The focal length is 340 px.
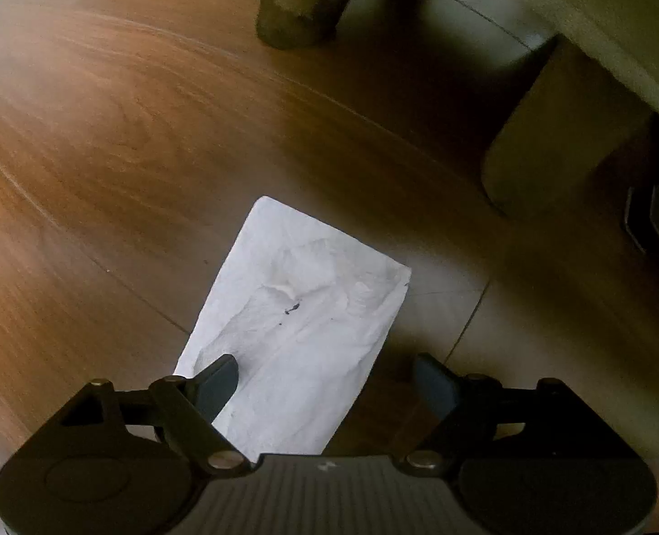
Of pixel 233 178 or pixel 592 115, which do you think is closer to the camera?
pixel 592 115

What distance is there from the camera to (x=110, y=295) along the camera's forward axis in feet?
0.509

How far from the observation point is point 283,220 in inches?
6.40

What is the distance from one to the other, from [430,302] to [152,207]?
0.501 ft

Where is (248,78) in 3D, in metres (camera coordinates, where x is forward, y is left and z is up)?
(0.168, 0.046, 0.108)

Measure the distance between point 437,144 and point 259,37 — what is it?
125 millimetres

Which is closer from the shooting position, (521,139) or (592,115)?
(592,115)

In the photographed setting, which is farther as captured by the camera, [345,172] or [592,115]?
[345,172]

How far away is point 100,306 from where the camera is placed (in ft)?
0.506

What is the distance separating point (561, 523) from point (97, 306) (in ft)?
0.676

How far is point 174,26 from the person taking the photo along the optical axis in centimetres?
16.8

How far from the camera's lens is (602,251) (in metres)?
0.174

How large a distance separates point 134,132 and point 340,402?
0.186 metres

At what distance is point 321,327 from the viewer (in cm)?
15.6

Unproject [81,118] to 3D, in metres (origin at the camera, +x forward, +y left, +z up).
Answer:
(0.160, 0.160, 0.098)

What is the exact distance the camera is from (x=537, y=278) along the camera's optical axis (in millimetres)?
170

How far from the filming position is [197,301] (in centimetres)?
15.8
